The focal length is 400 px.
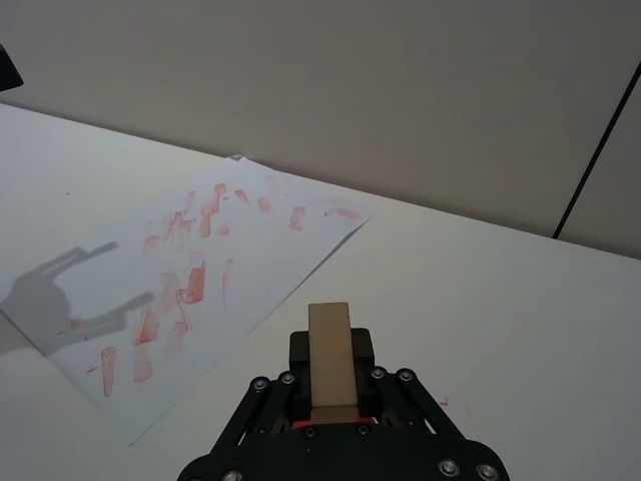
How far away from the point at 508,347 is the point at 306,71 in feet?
1.046

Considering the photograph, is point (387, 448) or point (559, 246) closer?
point (387, 448)

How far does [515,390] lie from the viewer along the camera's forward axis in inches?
10.94

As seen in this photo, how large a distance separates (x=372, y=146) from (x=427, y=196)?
3.30 inches

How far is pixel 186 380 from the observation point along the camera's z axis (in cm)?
28.4

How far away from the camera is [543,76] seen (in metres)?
0.319

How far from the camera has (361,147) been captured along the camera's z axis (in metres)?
0.437

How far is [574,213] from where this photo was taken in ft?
1.258

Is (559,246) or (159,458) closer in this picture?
(159,458)

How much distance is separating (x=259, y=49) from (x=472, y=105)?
22.2 cm

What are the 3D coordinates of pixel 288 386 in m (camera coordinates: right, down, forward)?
(-0.011, 0.053, 0.142)

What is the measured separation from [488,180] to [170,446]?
1.186ft

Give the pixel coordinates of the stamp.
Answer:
[330, 351]

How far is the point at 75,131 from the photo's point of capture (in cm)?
57.1

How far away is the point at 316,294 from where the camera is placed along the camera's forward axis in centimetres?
35.2

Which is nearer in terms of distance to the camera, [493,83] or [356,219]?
[493,83]

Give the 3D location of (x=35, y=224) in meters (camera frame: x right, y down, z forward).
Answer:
(-0.303, -0.017, 0.418)

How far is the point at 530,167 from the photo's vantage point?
372 mm
